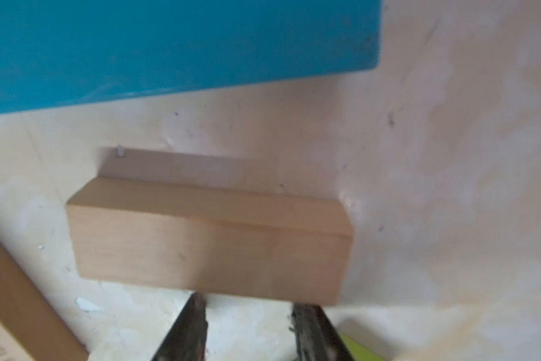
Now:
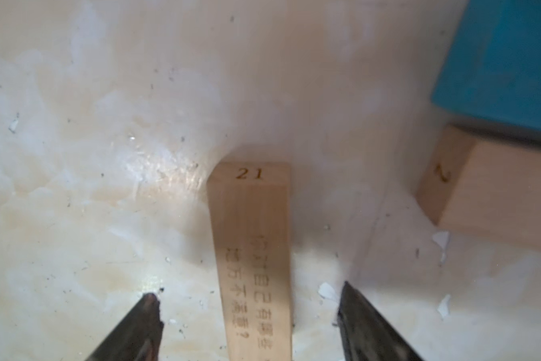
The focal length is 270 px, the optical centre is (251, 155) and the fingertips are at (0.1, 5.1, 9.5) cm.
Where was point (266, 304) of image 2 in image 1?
out of view
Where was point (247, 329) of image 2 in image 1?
out of view
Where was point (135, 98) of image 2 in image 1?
out of view
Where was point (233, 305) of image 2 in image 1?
out of view
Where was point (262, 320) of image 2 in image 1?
[3, 357]
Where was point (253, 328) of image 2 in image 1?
out of view
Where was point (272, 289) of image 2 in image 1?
out of view
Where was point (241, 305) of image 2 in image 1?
out of view
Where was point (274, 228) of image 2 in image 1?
out of view
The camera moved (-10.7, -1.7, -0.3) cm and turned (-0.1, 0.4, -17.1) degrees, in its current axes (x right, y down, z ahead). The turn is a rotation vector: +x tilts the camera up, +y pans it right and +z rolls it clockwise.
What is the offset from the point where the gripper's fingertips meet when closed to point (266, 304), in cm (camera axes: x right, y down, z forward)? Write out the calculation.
Same point in image 1: out of view, so can't triangulate
Depth by eye ≈ 9.4 cm
Right of the camera ≈ 0.5 cm
Down from the camera ≈ 4.9 cm
From the fingertips = (right, down, depth) - fingertips = (0.5, 4.9, 9.4) - (0.1, 5.1, 9.5) = (0.4, -0.2, -0.1) cm
Between the fingers? yes
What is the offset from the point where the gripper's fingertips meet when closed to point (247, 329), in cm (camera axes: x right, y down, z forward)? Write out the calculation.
Same point in image 1: out of view, so can't triangulate
Depth by eye ≈ 9.9 cm
Right of the camera ≈ -0.1 cm
Down from the camera ≈ 6.0 cm
From the fingertips = (right, down, depth) - fingertips = (-0.1, 6.0, 9.9) - (0.1, 5.1, 9.5) = (-0.2, 0.9, 0.4) cm
Between the fingers? maybe
